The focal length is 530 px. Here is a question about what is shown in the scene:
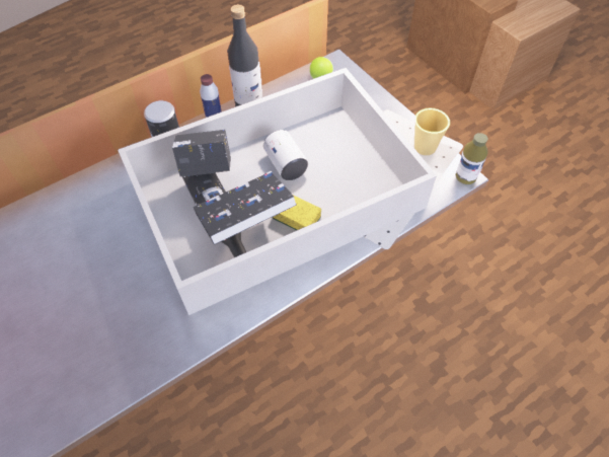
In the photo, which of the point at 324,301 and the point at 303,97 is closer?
the point at 303,97

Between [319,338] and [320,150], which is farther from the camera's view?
[319,338]

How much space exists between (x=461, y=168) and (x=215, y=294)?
2.133 ft

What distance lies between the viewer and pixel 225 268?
41.11 inches

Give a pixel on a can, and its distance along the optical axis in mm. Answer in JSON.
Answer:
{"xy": [160, 118], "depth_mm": 1284}

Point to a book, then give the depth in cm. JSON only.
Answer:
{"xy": [243, 207], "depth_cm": 111.1}

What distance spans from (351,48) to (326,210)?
5.581 ft

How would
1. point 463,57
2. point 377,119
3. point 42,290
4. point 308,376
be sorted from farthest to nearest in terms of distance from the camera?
point 463,57 → point 308,376 → point 377,119 → point 42,290

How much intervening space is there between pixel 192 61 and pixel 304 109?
324 millimetres

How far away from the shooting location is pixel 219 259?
46.83 inches

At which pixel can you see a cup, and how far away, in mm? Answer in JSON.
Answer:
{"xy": [431, 124], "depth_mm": 1346}

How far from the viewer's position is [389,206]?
46.20 inches

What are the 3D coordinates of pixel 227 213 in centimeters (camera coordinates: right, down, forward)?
(-16.0, -3.2, 110.7)

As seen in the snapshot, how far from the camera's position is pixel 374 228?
122.2cm

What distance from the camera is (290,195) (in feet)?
3.629

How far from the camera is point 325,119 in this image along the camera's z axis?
142.8cm

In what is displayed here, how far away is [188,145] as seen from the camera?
1.160 m

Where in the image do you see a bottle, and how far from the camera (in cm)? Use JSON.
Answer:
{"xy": [472, 159], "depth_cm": 123.4}

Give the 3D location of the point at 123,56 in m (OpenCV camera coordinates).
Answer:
(-0.919, -0.873, 2.685)

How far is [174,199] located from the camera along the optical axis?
50.51 inches

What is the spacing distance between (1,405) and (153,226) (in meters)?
0.443
